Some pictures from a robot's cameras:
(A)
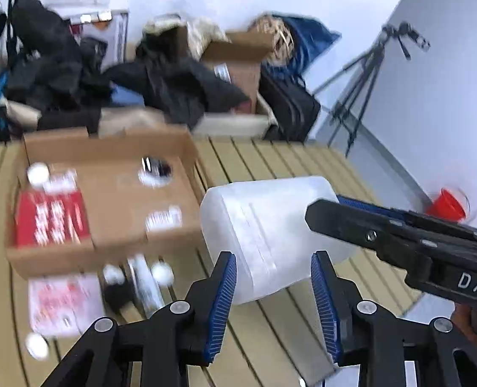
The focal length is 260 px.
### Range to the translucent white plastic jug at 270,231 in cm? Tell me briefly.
About 14.5 cm.

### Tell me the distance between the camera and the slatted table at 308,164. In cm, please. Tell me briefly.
Somewhere near 68.6 cm.

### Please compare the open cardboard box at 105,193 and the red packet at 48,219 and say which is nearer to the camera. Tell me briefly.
The red packet is closest.

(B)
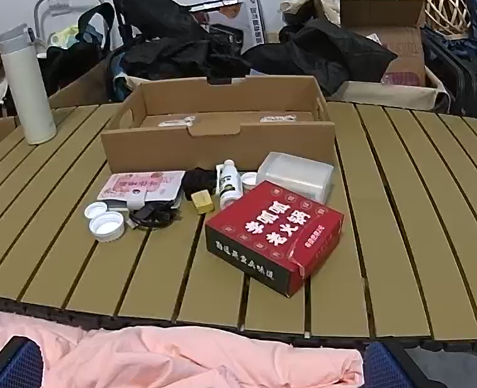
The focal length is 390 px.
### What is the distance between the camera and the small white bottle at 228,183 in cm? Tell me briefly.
It's about 45.7 cm away.

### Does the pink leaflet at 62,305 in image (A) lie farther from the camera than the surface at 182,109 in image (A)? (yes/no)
no

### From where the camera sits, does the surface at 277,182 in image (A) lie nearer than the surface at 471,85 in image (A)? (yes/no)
yes

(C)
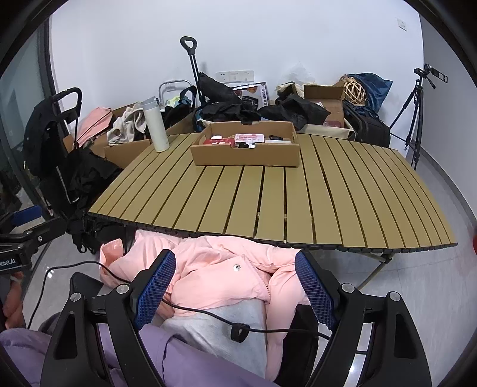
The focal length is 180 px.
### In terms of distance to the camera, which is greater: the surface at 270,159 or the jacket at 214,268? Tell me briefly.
The surface at 270,159.

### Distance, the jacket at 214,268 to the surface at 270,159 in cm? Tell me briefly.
Looks like 34.9 cm.

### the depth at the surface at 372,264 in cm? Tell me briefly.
Approximately 71.9 cm.

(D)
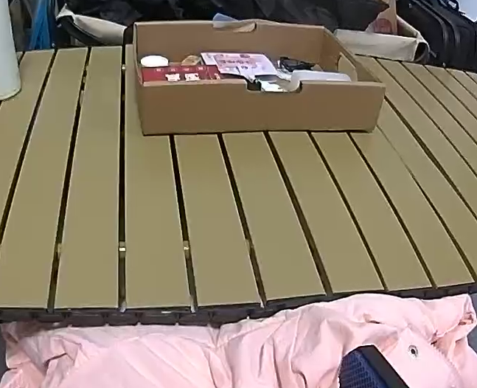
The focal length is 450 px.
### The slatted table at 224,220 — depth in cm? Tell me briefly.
44.1 cm from the camera.

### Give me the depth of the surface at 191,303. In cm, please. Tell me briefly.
The depth is 36.3 cm.

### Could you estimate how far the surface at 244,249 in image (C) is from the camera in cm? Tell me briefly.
About 30.7 cm from the camera.

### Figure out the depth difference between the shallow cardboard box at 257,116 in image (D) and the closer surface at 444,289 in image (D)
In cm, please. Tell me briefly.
That's about 13.1 cm.

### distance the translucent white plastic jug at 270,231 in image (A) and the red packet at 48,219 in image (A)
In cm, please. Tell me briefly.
Around 31.8 cm.

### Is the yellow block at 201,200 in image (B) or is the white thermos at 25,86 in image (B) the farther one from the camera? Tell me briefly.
That's the white thermos.

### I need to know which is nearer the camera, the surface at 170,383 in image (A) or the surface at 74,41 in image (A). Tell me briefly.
The surface at 170,383 in image (A) is in front.

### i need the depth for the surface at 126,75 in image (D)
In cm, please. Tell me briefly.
It's 65.1 cm away.

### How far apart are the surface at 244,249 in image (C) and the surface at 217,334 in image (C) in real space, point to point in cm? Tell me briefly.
My estimate is 14.8 cm.

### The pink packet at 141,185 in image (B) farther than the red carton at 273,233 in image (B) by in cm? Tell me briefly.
That's about 10.9 cm.

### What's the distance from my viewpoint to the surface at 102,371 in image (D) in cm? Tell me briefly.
About 31.1 cm from the camera.

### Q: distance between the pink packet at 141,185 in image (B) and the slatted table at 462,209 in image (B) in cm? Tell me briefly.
Around 42.5 cm.

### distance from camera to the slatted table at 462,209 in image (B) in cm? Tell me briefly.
Approximately 45.6 cm.

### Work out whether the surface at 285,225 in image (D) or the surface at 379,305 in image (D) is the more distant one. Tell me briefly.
The surface at 285,225 in image (D) lies farther out.

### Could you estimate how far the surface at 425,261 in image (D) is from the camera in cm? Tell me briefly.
Around 43.6 cm.

